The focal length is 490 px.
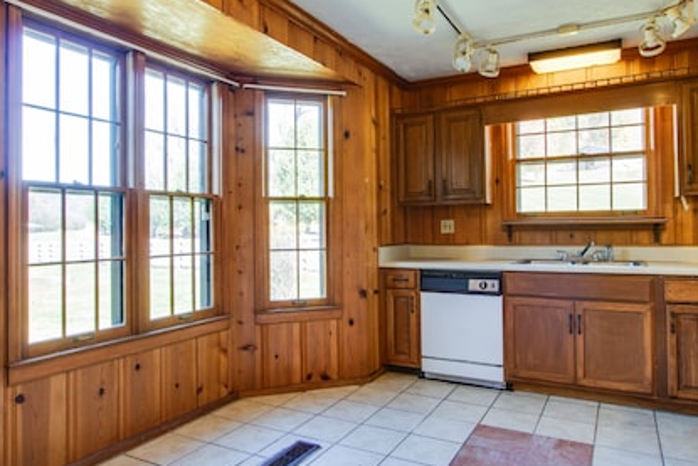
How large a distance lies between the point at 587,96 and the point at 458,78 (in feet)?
3.61

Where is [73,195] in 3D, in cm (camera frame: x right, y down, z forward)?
(-141, -19, 252)

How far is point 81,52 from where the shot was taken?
2.55m

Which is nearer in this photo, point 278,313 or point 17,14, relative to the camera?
point 17,14

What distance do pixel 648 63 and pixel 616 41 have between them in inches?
14.9

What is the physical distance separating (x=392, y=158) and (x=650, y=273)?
217 cm

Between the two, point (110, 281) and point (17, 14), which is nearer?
point (17, 14)

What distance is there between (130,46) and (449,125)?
254cm

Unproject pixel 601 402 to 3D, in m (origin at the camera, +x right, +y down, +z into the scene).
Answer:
(1.73, 1.16, 3.37)

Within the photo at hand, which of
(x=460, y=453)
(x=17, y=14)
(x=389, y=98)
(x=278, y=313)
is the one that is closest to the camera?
(x=17, y=14)

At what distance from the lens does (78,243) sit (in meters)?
2.55

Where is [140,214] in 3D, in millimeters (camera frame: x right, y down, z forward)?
(-1186, -109, 2800)

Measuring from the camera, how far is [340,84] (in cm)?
375

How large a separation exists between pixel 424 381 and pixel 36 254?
2.80 m

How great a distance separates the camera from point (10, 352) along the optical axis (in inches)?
87.8

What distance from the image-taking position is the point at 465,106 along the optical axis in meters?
4.09

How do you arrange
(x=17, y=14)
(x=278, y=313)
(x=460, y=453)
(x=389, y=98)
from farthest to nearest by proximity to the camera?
(x=389, y=98) > (x=278, y=313) > (x=460, y=453) > (x=17, y=14)

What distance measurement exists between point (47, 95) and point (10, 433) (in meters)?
1.58

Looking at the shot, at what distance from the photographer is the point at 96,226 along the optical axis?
2.64 m

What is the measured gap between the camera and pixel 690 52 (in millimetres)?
3441

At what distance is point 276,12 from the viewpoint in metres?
2.85

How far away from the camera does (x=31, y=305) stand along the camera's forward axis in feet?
7.69

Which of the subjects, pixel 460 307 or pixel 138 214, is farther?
pixel 460 307
